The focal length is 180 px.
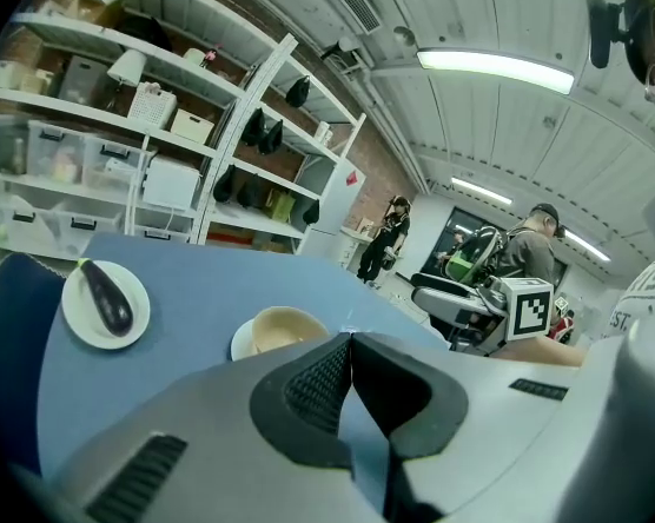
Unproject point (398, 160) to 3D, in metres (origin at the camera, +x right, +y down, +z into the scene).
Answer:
(1.468, -2.111, 3.199)

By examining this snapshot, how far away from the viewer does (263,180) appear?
5.867 ft

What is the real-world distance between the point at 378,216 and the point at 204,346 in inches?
157.21

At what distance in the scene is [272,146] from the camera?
1103 mm

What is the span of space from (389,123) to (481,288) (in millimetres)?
2852

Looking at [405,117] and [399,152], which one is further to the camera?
[399,152]

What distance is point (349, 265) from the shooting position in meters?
3.109

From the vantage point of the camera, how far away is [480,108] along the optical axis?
116.9cm

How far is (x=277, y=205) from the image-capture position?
1668 millimetres

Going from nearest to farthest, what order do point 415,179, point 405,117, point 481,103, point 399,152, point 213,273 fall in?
1. point 213,273
2. point 481,103
3. point 405,117
4. point 399,152
5. point 415,179

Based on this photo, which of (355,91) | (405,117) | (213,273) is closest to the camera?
(213,273)

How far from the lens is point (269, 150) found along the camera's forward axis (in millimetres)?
1100

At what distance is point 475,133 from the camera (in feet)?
5.231

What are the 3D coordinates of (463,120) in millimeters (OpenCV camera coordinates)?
(1758, -1843, 1524)

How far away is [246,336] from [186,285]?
15.1 cm

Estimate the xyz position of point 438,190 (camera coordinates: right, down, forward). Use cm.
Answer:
(299.2, -191.0, 403.1)

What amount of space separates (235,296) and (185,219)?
115.1 centimetres

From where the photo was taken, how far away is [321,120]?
1.709m

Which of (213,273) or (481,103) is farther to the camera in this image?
(481,103)

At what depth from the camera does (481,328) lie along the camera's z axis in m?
0.170

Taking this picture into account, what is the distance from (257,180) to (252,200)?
0.153 metres

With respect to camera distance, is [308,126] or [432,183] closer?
[308,126]

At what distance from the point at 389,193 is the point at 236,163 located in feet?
11.009
